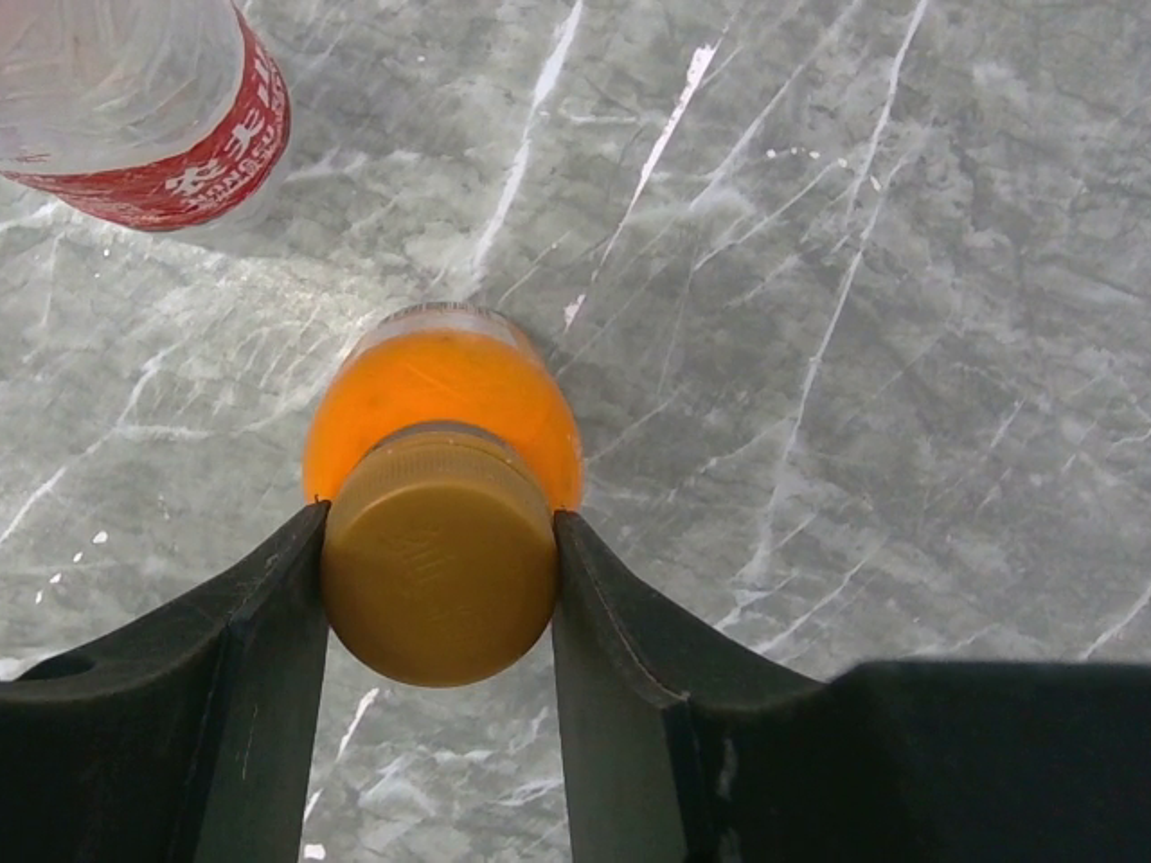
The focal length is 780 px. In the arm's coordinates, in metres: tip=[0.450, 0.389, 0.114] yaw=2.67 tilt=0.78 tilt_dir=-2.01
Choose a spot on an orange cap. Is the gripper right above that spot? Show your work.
Orange cap: pixel (439, 570)
Going straight down, the gripper lands at: (442, 525)
Offset right in the picture: about 0.001 m
Offset up in the picture: about -0.003 m
Picture right, in the arm's axes = (cos(yaw), sin(yaw)) = (cos(2.67), sin(2.67)) = (-0.891, 0.454)
Picture up, in the arm's axes = (-sin(yaw), cos(yaw)) = (-0.454, -0.891)
Move = offset right * picture right + offset up * picture up = 0.001 * (-0.891, 0.454) + (-0.003) * (-0.454, -0.891) = (0.000, 0.003) m
Target = tip + move = (0.450, 0.389) + (0.000, 0.003) = (0.450, 0.392) m
Length of the move = sqrt(0.000^2 + 0.003^2) = 0.003 m
Lined up (within 0.02 m)? 0.003 < 0.02, so yes
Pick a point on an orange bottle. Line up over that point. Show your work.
Orange bottle: pixel (445, 466)
Going straight down, the gripper lands at: (442, 525)
Offset right in the picture: about 0.002 m
Offset up in the picture: about 0.013 m
Picture right, in the arm's axes = (cos(yaw), sin(yaw)) = (cos(2.67), sin(2.67)) = (-0.891, 0.454)
Picture up, in the arm's axes = (-sin(yaw), cos(yaw)) = (-0.454, -0.891)
Move = offset right * picture right + offset up * picture up = 0.002 * (-0.891, 0.454) + 0.013 * (-0.454, -0.891) = (-0.008, -0.011) m
Target = tip + move = (0.450, 0.389) + (-0.008, -0.011) = (0.442, 0.378) m
Length of the move = sqrt((-0.008)^2 + (-0.011)^2) = 0.014 m
Lined up already (within 0.02 m)? 0.014 < 0.02, so yes
